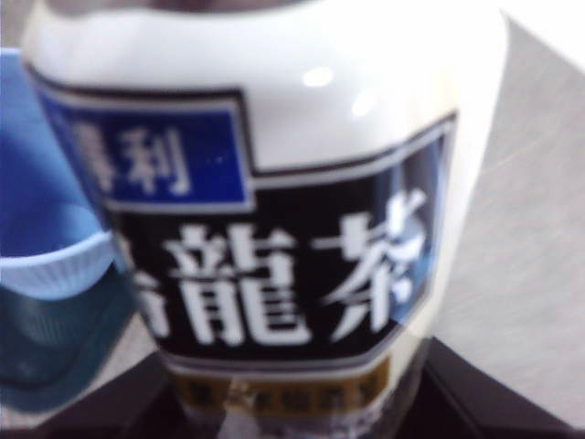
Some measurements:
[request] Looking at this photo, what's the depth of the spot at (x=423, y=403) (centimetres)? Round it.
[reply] 9 centimetres
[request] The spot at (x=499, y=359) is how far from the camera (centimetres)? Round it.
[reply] 33 centimetres
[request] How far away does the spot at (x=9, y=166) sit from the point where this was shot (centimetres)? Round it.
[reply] 19 centimetres
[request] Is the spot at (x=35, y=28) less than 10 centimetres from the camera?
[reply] yes
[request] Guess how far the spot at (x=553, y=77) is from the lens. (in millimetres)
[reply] 544 millimetres
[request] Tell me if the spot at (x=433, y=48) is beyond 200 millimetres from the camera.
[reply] no
